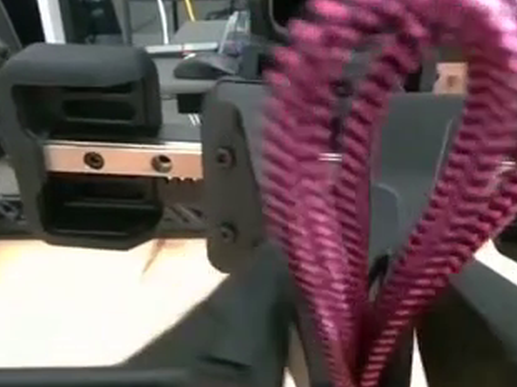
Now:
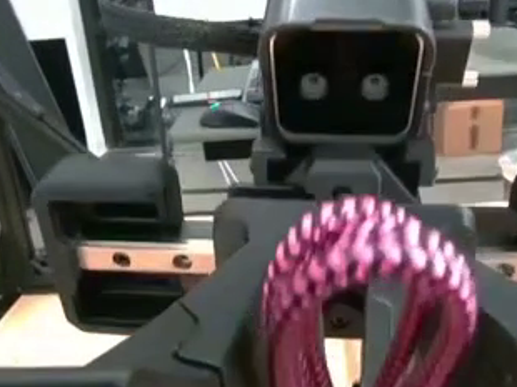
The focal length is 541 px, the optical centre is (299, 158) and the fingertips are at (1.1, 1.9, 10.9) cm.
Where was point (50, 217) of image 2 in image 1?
[14, 106]
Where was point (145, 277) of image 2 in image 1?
[120, 184]
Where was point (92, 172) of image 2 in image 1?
[59, 55]
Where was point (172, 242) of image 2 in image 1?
[150, 143]
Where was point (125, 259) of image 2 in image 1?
[98, 160]
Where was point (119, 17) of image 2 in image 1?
out of view
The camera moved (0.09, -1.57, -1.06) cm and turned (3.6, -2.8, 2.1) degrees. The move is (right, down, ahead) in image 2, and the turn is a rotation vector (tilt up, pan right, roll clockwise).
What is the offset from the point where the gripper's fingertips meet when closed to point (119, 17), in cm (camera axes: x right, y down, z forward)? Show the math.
In image 1: out of view, so can't triangulate
Depth by eye: about 16.9 cm
Right of the camera = (x - centre x) * depth / focal length = (119 - 299) * 16.9 / 541 = -5.6 cm
Down from the camera = (y - centre y) * depth / focal length = (17 - 158) * 16.9 / 541 = -4.4 cm
From the fingertips = (right, down, depth) - fingertips = (-5.6, -4.4, 16.9) - (1.1, 1.9, 10.9) = (-6.7, -6.3, 6.0) cm
If I closed now, would that point be between the fingertips? no
